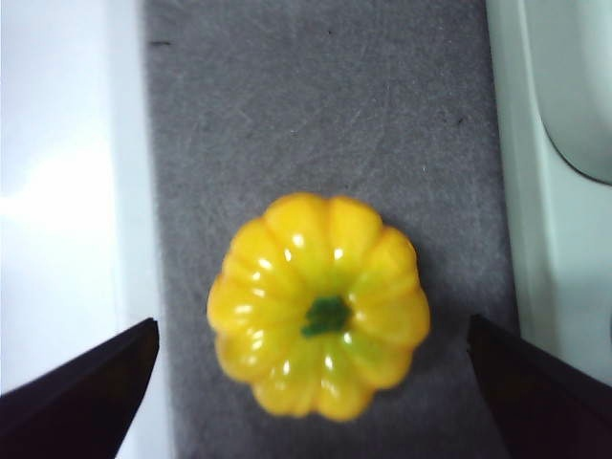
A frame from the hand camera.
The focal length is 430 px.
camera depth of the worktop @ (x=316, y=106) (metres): 0.199
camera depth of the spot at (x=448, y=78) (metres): 0.201
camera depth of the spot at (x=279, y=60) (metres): 0.199
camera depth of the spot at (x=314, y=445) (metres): 0.192
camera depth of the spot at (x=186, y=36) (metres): 0.199
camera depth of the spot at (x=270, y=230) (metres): 0.152
